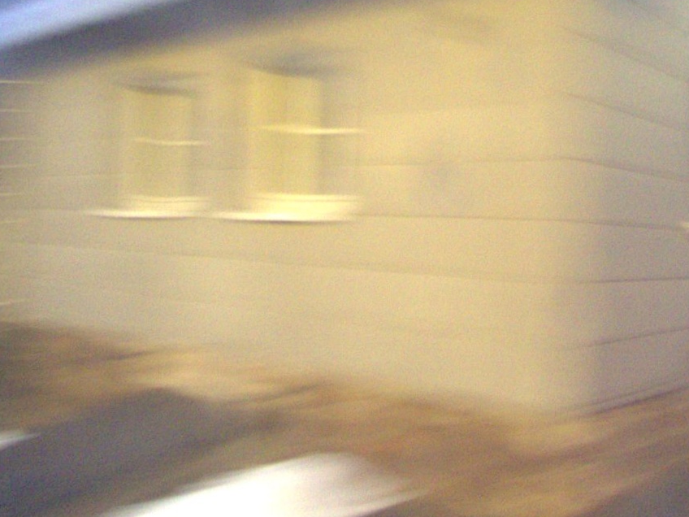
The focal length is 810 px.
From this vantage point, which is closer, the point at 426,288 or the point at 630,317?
the point at 630,317

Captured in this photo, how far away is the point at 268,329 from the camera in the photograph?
16.4ft

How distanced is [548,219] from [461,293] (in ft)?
2.02

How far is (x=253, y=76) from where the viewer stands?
5.14m

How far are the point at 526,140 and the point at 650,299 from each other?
105cm

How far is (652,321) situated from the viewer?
13.1 feet

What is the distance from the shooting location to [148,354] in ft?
19.6

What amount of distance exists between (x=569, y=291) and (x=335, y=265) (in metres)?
1.52

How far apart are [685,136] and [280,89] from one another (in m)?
2.52

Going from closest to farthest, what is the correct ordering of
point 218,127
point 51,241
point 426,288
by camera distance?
point 426,288 < point 218,127 < point 51,241

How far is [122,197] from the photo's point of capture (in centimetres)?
627

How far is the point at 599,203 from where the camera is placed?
11.7 ft

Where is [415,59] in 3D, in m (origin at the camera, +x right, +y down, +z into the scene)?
(0.37, -0.99, 4.15)

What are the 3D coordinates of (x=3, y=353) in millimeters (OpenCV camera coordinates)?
(-2790, 751, 7339)

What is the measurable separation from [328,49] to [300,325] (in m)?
1.56

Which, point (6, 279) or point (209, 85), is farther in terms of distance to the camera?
point (6, 279)

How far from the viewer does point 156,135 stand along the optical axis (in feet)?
20.8

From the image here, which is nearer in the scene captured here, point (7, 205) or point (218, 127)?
point (218, 127)

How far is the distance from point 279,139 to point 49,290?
2858 mm

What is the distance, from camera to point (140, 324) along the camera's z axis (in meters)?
6.01

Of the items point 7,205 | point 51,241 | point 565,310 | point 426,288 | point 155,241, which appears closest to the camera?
point 565,310

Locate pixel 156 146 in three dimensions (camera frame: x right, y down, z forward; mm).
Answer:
(-1379, -813, 6347)

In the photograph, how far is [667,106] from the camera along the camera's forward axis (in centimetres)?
403
